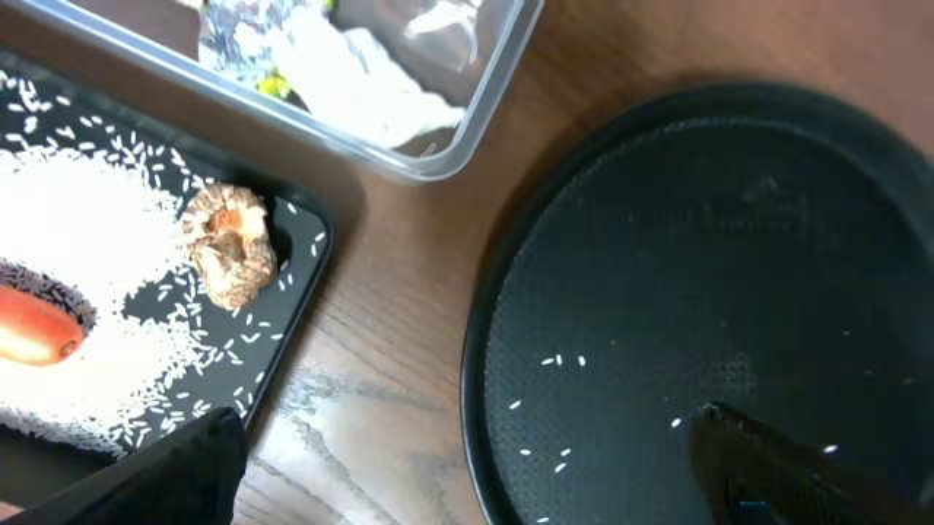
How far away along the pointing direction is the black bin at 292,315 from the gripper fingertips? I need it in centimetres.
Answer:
15.1 centimetres
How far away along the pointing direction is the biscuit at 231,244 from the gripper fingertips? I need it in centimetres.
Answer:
15.4 centimetres
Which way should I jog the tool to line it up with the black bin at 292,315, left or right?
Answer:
left
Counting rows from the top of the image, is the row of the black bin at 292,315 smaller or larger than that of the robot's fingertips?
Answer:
smaller
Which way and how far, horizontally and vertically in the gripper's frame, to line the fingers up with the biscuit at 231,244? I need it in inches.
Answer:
left by 4.9 inches, down by 1.1 inches
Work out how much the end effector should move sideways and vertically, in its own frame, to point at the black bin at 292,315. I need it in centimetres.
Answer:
left by 9.8 centimetres, down by 6.9 centimetres
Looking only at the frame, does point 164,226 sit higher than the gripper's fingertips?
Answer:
yes
